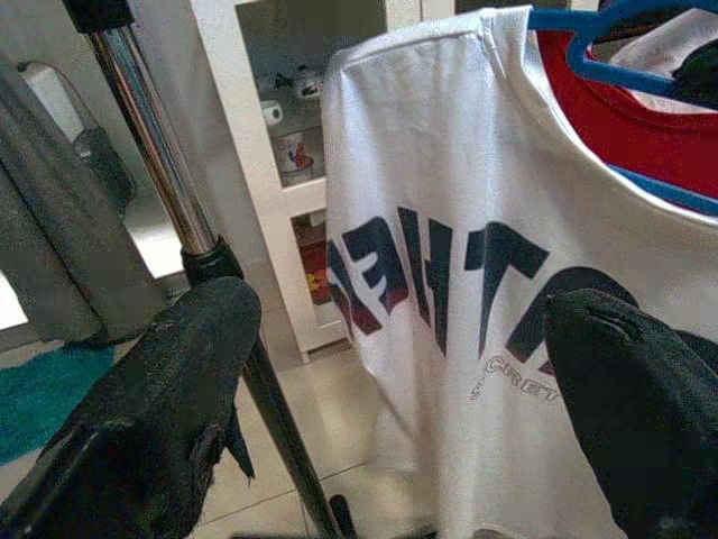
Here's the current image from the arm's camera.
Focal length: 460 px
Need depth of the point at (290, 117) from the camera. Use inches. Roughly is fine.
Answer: 34 in
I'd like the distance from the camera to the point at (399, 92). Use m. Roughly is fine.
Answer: 0.27 m
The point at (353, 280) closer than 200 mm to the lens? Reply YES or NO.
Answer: NO
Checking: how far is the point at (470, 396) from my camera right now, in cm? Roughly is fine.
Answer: 38 cm
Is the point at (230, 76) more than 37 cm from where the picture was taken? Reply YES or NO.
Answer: YES
